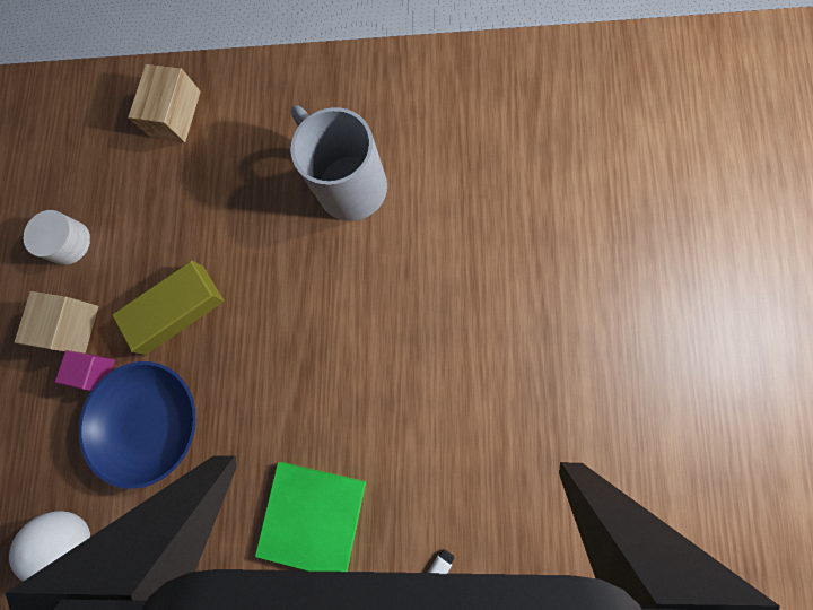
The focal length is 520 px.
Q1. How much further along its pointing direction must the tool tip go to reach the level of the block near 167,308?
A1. Approx. 0.316m.

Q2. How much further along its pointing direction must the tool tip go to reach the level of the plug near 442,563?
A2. Approx. 0.202m.

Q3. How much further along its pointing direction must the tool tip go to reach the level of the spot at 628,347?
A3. Approx. 0.281m.

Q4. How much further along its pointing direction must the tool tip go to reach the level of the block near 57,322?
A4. Approx. 0.304m.

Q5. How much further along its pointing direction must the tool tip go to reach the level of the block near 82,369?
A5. Approx. 0.292m.

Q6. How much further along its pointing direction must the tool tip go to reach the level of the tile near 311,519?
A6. Approx. 0.229m.

